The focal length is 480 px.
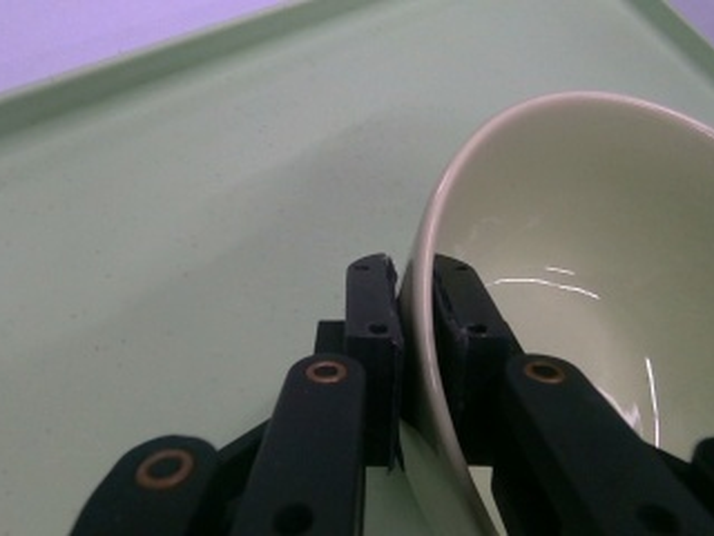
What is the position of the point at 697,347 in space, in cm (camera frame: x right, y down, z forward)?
(10.0, 2.3, 14.2)

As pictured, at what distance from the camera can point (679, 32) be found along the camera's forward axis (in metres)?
0.255

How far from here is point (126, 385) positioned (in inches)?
4.46

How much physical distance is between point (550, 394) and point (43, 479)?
0.338ft

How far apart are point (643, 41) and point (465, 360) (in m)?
0.264

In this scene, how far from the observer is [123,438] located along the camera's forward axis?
109 millimetres

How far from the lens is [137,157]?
0.137 m

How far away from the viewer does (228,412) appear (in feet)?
0.386

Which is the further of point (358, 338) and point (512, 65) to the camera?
point (512, 65)

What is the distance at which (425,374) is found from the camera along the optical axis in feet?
0.245

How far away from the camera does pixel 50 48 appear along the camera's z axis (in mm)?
145

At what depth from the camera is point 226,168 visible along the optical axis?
0.476 ft

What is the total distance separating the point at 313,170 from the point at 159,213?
0.049 metres

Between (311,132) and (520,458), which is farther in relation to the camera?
(311,132)

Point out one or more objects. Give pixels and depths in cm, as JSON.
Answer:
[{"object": "bowl", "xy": [621, 278], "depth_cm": 15.2}, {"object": "tray", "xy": [108, 278], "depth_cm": 12.2}]

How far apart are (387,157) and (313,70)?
42 millimetres

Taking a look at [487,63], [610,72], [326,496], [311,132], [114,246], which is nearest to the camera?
[326,496]

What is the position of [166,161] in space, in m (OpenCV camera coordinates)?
(-0.055, -0.031, 0.140)
